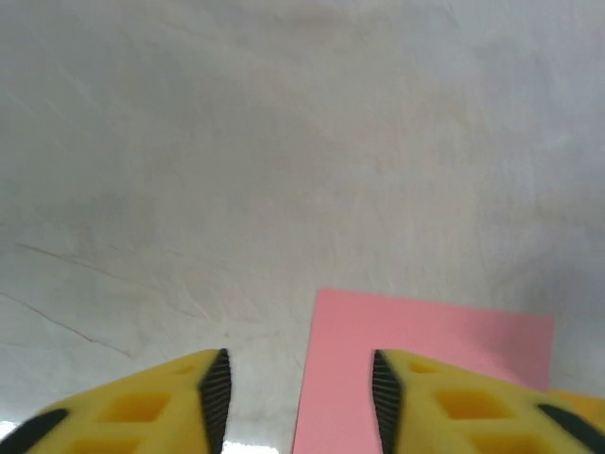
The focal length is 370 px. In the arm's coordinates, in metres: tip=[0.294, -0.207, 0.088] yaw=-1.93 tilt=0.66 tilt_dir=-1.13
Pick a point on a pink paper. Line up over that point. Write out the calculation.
Pink paper: at (505, 345)
Going straight down, the gripper lands at: (217, 313)
Gap right in the image ≈ 0.187 m
Gap up in the image ≈ -0.041 m
Image right, in the arm's axes = (cos(yaw), sin(yaw)) = (cos(-1.93), sin(-1.93)) = (-0.352, -0.936)
Image up, in the arm's axes = (-sin(yaw), cos(yaw)) = (0.936, -0.352)
Move = gap right * image right + gap up * image up = 0.187 * (-0.352, -0.936) + (-0.041) * (0.936, -0.352) = (-0.104, -0.161) m
New position = tip + move = (0.294, -0.207) + (-0.104, -0.161) = (0.190, -0.368) m
Distance to move = sqrt((-0.104)^2 + (-0.161)^2) = 0.192 m
Lined up to begin with (within 0.02 m)? 0.192 >= 0.02, so no
